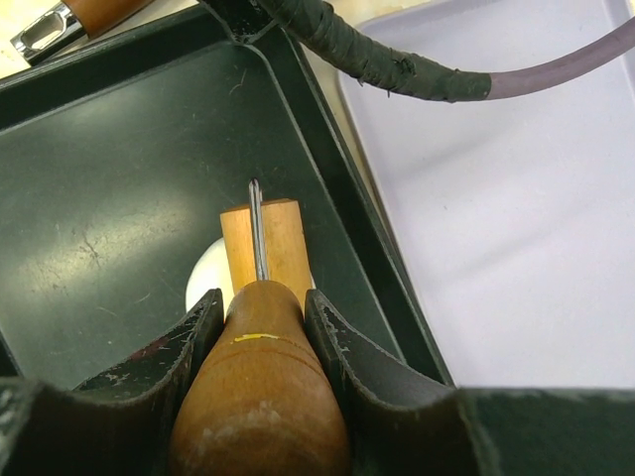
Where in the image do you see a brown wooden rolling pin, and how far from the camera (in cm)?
(260, 387), 7.1 cm

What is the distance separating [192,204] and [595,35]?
312mm

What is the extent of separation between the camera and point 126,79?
0.807ft

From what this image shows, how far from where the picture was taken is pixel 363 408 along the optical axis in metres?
0.03

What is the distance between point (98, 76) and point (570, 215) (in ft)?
1.07

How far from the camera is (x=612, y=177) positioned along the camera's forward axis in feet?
1.08

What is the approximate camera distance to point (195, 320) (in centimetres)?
11.5

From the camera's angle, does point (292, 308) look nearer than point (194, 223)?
Yes

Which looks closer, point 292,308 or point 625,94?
point 292,308

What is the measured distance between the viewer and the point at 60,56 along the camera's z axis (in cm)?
21.8

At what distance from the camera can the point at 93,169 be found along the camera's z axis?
24.1 centimetres

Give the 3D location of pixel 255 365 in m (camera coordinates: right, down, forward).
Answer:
(-0.012, 0.025, 0.082)

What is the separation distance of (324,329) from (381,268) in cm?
16.7

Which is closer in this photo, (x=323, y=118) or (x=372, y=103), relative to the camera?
(x=323, y=118)

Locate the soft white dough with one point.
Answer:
(202, 278)

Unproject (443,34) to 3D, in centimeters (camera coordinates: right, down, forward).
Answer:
(8.4, -13.8, 29.9)

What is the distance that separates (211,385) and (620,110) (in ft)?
1.22

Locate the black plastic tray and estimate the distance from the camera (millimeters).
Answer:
(85, 198), 239 millimeters

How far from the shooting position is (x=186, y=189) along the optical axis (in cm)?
25.4

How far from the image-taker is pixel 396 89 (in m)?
0.11
